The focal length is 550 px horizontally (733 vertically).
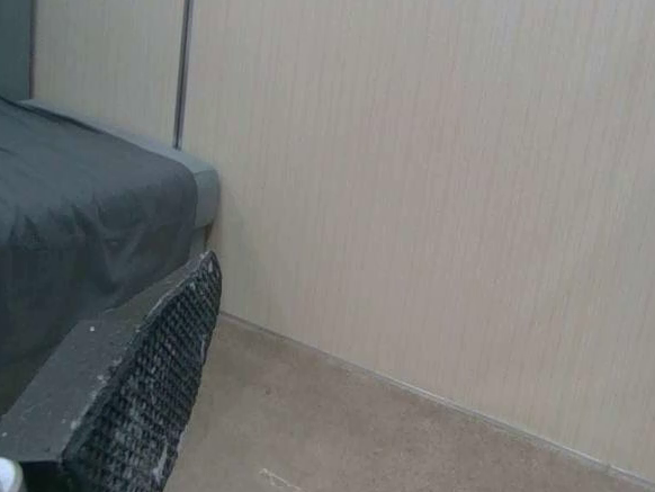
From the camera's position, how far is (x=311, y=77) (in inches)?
48.09

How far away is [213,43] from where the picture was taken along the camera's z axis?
130.3 cm

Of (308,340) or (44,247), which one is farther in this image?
(308,340)

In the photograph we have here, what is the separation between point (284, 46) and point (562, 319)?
0.75 m

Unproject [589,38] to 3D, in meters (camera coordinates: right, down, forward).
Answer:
(0.481, -0.287, 0.957)

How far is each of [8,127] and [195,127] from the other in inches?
14.51

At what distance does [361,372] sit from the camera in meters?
1.32

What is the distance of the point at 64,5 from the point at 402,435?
1127mm

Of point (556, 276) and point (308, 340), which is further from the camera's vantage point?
point (308, 340)

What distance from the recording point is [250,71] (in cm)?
128.1

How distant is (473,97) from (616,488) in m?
0.70

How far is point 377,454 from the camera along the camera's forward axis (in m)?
1.06

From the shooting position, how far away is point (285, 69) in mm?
1243

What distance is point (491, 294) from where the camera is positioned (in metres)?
1.16

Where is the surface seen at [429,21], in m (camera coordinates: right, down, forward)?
(0.205, -0.335, 1.083)

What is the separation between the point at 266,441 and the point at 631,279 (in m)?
0.75

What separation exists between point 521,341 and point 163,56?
96.7cm

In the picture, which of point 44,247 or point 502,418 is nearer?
point 44,247

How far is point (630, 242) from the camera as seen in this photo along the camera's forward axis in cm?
101.0

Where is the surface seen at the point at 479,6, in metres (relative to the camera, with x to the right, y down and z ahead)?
(0.295, -0.347, 1.032)

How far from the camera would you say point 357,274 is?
50.60 inches
